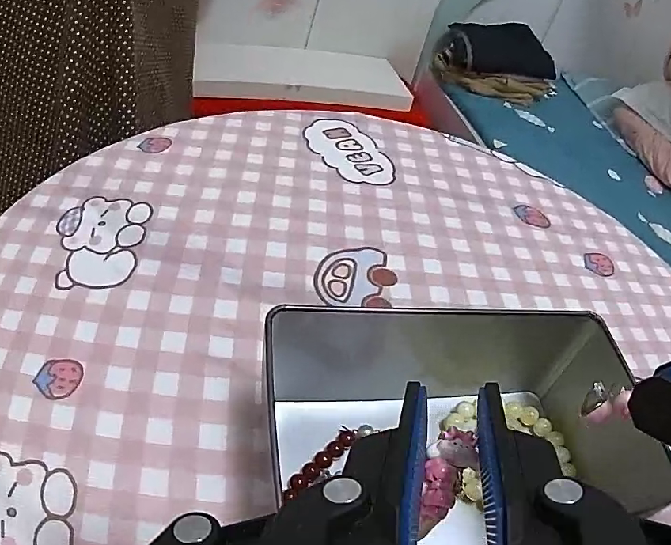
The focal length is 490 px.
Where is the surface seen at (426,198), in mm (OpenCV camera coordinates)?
(67, -55, 355)

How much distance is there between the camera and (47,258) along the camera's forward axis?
252 millimetres

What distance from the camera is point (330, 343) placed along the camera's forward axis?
0.185 metres

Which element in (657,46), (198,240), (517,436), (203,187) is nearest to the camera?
(517,436)

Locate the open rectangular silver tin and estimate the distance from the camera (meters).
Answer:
[370,336], 0.185 meters

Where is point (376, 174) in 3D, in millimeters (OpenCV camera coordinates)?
(30, -75, 367)

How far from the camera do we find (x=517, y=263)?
0.319 m

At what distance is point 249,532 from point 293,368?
11.7 centimetres

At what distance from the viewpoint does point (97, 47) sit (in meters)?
0.589

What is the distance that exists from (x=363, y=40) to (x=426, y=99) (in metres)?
0.279

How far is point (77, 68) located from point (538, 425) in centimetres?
71.5

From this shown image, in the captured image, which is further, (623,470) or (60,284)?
(60,284)

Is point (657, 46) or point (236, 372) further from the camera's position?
point (657, 46)

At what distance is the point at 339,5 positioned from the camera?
4.326 ft

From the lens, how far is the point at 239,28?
1325 millimetres

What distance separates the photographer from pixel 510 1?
1.338 metres

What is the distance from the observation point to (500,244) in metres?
0.332

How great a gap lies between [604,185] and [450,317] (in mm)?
1103
